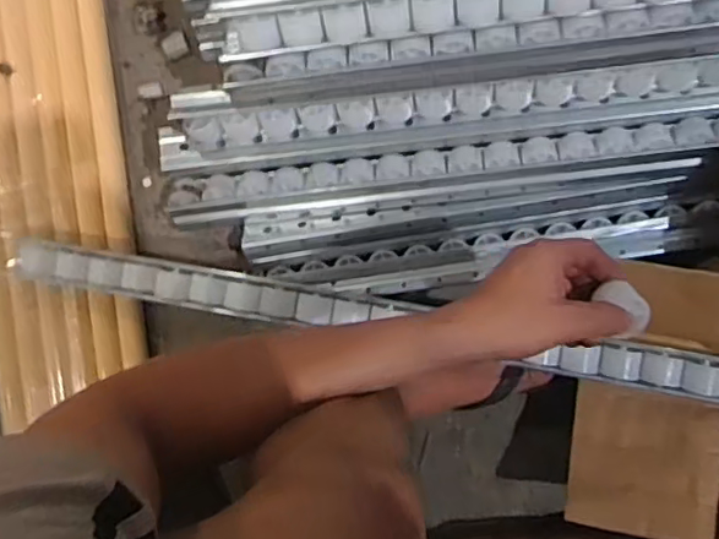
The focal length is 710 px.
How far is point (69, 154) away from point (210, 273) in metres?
0.215

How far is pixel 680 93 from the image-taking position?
63.2cm

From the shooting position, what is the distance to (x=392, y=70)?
603mm

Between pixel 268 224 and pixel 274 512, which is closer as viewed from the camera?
pixel 274 512

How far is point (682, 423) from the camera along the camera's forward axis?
66.4cm

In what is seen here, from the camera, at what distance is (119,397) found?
400 millimetres

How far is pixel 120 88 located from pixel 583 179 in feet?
1.619

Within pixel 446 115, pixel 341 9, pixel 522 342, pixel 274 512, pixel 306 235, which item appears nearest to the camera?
pixel 274 512

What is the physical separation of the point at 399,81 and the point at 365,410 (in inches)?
12.45

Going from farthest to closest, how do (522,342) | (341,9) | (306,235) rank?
(306,235) → (341,9) → (522,342)

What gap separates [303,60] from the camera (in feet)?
1.947

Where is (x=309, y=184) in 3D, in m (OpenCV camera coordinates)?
(-0.050, -0.086, 0.714)

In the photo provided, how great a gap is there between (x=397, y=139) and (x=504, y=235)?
0.146 metres

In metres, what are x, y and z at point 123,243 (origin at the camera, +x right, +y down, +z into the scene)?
(-0.252, -0.028, 0.768)

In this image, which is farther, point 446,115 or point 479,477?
point 479,477

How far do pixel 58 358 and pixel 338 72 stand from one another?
0.446 meters

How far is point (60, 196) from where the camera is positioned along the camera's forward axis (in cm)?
77.0

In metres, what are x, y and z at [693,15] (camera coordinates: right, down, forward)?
(0.270, -0.205, 0.559)

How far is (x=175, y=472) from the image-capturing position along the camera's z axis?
0.406 m

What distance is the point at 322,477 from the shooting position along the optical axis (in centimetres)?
33.6

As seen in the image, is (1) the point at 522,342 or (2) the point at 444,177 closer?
(1) the point at 522,342

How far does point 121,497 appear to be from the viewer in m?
0.298

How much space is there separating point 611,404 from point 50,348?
59.4 cm
